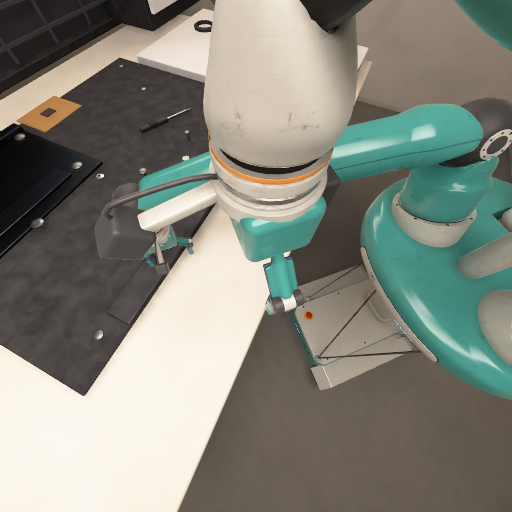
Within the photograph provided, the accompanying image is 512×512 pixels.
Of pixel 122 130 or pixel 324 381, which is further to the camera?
pixel 324 381

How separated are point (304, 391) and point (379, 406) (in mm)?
388

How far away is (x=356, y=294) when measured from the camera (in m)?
1.146

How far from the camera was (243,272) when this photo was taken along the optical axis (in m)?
0.647

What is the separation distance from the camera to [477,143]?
0.346 metres

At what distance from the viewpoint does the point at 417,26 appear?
1710mm

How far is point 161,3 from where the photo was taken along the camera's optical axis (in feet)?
3.988

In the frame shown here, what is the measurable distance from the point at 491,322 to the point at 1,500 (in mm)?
991

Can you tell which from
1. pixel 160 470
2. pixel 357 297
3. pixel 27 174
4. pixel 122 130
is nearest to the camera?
pixel 160 470

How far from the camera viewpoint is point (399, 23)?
1.735 metres

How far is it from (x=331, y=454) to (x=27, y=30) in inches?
98.37

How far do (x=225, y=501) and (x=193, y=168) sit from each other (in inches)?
53.49

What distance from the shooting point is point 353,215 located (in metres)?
1.637

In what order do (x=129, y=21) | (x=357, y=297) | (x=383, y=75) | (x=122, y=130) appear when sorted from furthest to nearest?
(x=383, y=75)
(x=129, y=21)
(x=357, y=297)
(x=122, y=130)

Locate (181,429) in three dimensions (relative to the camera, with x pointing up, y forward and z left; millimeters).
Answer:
(-386, 482, 166)

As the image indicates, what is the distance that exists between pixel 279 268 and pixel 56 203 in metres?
0.887

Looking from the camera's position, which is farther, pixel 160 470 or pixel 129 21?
pixel 129 21

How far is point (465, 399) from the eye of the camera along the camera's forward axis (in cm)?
114.2

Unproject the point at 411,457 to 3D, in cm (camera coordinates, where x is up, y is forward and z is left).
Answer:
(-96.0, 103.4, -74.1)

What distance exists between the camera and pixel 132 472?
450 mm

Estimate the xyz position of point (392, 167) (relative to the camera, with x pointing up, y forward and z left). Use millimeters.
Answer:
(151, 371, -233)

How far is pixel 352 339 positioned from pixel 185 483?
86.1cm

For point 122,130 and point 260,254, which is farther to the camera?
point 122,130
